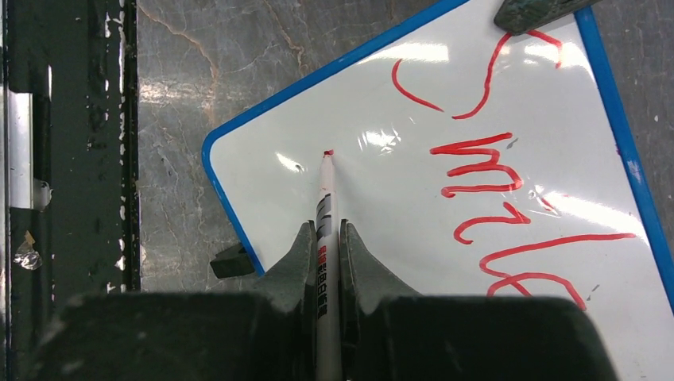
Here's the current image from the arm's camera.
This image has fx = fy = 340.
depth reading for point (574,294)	168 millimeters
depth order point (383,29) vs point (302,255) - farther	point (383,29)
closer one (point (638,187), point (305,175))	point (638,187)
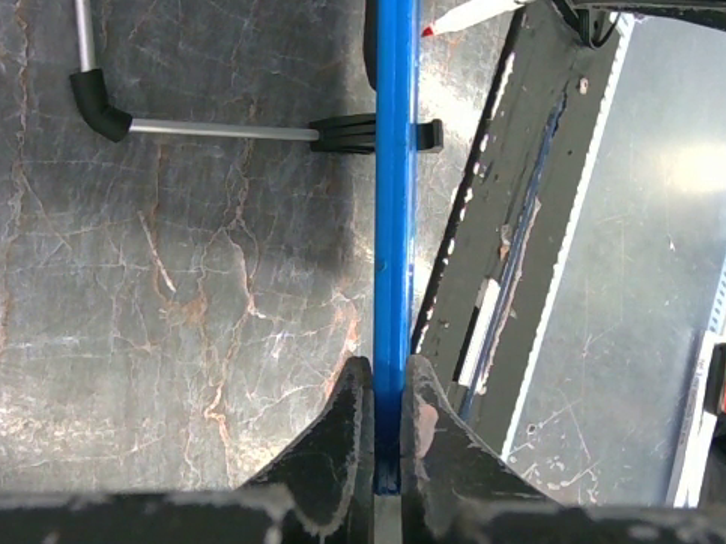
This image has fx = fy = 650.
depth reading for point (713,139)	642 millimeters
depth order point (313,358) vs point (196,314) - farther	point (313,358)
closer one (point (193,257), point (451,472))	point (451,472)
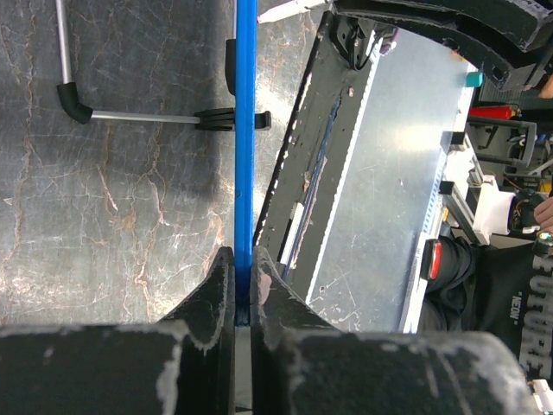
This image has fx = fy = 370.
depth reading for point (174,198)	288 millimeters
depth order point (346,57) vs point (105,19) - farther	point (346,57)
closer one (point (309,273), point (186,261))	point (186,261)
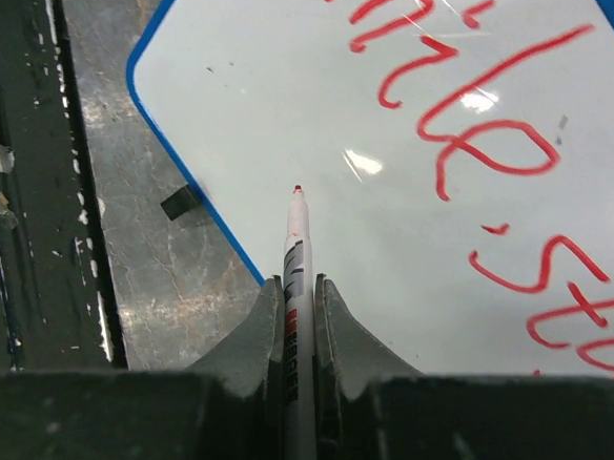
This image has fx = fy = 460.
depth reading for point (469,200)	185 millimeters
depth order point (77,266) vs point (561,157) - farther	point (77,266)
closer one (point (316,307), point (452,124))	point (316,307)
